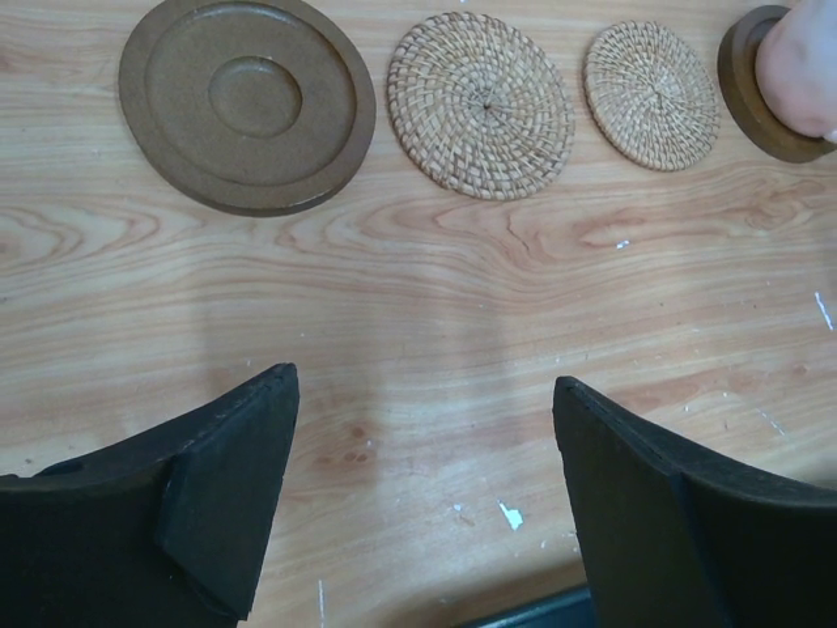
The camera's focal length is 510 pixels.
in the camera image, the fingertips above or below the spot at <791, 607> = Above
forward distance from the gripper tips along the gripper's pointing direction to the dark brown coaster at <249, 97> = 143 mm
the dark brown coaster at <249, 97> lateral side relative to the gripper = Left
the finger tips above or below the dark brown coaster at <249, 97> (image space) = Below
